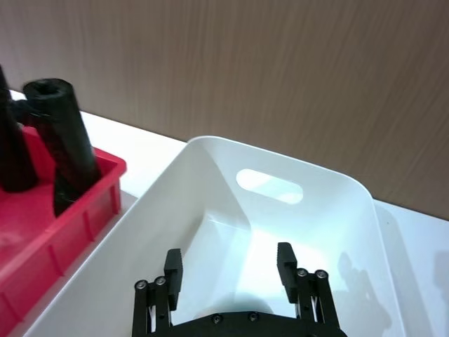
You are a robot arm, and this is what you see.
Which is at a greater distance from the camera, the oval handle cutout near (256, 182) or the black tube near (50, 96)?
The more distant is the oval handle cutout.

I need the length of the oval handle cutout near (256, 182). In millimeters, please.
Roughly 79 mm at its longest.

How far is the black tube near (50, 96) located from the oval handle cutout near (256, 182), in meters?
0.218 m

